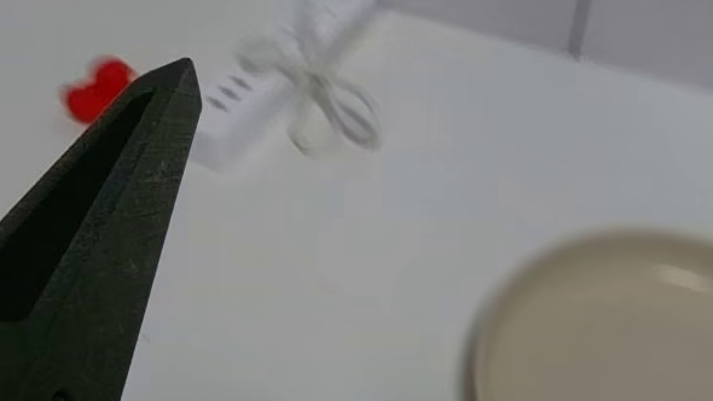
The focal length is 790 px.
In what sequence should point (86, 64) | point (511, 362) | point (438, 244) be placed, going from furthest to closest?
point (86, 64) → point (438, 244) → point (511, 362)

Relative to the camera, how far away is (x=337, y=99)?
2.001 ft

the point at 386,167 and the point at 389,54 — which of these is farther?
the point at 389,54

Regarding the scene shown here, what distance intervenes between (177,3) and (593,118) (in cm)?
39.0

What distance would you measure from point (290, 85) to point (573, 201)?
0.746 ft

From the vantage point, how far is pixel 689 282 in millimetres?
456

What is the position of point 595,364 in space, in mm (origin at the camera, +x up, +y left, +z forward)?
(-88, -129, 423)

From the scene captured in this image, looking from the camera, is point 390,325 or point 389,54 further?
point 389,54

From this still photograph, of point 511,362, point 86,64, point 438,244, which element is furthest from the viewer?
point 86,64

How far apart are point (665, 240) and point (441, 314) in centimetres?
13.9

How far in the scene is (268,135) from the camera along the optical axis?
0.583 metres

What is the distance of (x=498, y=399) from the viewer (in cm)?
40.6

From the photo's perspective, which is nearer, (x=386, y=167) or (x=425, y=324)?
(x=425, y=324)

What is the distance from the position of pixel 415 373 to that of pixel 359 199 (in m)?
0.141

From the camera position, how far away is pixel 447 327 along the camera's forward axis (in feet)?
1.484

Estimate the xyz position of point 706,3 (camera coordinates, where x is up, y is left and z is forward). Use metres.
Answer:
(0.150, -0.267, 0.566)

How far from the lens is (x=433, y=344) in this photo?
44.4 centimetres

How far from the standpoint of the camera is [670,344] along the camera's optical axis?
43.2 cm

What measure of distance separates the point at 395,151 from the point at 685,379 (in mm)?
250

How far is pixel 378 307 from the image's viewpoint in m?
0.464

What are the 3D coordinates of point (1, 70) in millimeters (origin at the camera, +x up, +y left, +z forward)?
(102, 273, 628)

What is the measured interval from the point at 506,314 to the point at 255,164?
0.216 m

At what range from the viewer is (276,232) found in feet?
1.661
